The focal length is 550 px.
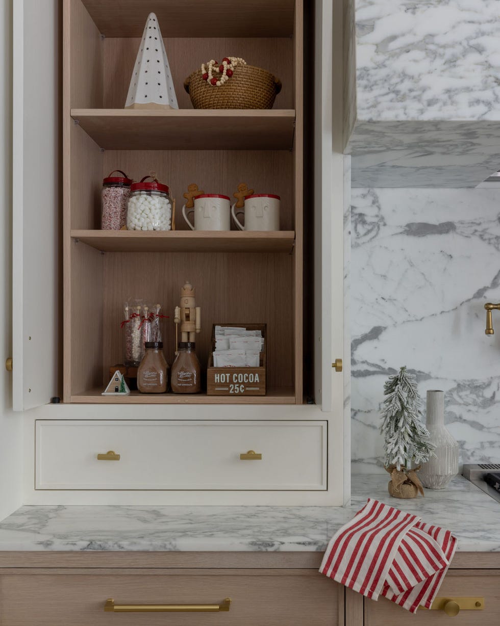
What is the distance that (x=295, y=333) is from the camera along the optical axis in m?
1.40

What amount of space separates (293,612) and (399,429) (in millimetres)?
523

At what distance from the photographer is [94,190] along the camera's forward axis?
1616mm

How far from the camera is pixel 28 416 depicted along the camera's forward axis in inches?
54.1

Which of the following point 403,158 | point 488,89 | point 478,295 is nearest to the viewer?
point 488,89

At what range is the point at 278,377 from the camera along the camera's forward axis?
1697mm

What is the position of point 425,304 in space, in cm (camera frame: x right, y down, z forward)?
(56, -3, 176)

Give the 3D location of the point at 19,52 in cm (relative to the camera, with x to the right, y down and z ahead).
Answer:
(-51, -58, 122)

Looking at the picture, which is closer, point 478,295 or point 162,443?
point 162,443

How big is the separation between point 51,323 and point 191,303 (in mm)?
370

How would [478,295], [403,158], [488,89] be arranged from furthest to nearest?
[478,295] > [403,158] > [488,89]

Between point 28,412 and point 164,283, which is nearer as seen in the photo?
point 28,412

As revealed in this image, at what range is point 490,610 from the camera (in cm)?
116

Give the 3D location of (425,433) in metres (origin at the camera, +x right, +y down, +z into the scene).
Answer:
(0.46, 0.32, 1.45)

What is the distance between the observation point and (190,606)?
116 cm

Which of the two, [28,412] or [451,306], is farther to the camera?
[451,306]

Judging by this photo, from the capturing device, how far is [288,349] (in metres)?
1.70

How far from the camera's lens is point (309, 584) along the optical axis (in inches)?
45.9

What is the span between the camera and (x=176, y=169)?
171 cm

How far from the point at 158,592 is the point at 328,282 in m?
0.76

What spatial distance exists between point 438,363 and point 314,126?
32.7 inches

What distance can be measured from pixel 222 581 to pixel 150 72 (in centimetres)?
126

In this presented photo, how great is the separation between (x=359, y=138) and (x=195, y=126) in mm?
438
